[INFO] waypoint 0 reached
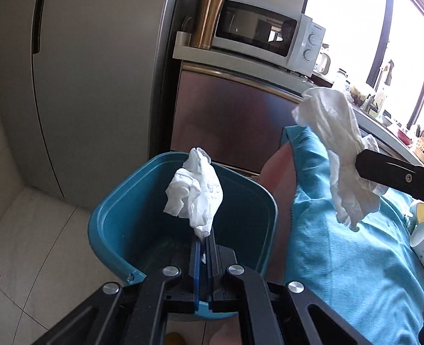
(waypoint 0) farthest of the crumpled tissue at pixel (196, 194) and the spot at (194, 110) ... The spot at (194, 110)
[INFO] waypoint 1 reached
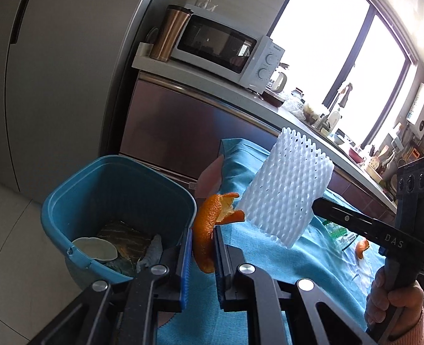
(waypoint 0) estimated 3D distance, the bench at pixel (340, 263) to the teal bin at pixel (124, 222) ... 25.5 centimetres
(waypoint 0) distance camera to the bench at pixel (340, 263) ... 13.1 centimetres
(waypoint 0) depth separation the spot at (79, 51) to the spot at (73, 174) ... 30.9 centimetres
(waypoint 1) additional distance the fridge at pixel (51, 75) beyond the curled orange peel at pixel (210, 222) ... 25.9 centimetres
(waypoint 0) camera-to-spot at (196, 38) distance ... 47.8 centimetres
